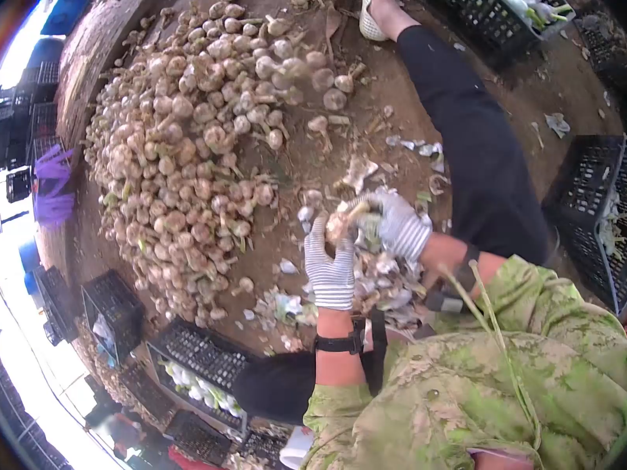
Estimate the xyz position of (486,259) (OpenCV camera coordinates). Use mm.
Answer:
(226, 31, 254)

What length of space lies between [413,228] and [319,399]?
0.284 metres

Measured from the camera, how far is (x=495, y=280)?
234mm

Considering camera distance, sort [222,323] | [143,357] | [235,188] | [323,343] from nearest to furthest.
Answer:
[323,343] < [235,188] < [222,323] < [143,357]

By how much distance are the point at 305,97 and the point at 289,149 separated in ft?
0.447

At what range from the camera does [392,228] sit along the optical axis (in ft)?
1.000

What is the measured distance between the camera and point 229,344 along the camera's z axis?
2.631ft

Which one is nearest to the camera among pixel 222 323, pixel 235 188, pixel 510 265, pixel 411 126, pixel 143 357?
pixel 510 265

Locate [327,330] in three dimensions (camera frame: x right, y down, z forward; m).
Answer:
(0.020, 0.136, 0.327)

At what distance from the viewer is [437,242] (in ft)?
0.955

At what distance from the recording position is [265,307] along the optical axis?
28.47 inches

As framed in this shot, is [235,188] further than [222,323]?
No

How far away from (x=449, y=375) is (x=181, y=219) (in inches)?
25.16

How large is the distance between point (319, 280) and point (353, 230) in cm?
8.6

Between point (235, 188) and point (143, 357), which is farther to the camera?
point (143, 357)

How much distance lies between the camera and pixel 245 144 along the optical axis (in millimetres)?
582

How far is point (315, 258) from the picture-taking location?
0.350m

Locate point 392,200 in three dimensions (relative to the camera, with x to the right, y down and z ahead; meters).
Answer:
(0.109, -0.047, 0.316)

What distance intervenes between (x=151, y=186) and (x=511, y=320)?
0.801 metres

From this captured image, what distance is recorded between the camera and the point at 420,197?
0.515m

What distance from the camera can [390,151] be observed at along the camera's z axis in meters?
0.507

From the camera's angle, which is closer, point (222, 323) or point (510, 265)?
point (510, 265)

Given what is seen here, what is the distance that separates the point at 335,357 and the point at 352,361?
0.028 m
